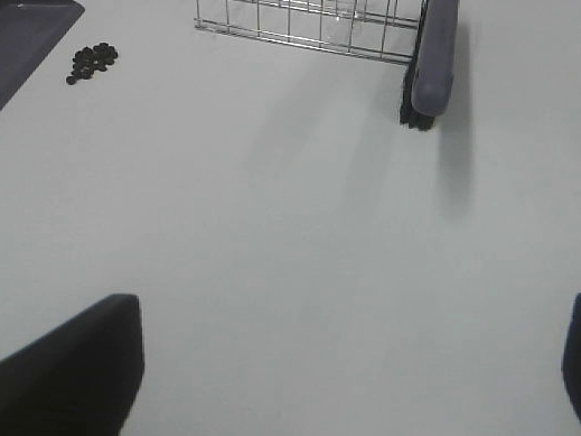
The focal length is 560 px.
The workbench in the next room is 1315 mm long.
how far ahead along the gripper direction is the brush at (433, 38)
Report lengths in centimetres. 35.1cm
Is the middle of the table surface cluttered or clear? The middle of the table surface is clear.
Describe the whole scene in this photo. A mostly empty, pale surface is seen from above, with two dark, blurry gripper fingers at the lower left and right edges. Along the top are part of a wire rack or basket and a dark grey handle-like object with black bristles beside it. Near the upper left are a small cluster of dark, rounded bits and the edge of a dark, flat object.
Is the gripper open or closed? The gripper is open, with its fingers wide apart.
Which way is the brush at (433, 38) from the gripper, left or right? right
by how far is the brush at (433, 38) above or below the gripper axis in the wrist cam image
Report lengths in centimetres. 2.4cm up
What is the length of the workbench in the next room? 1315 mm
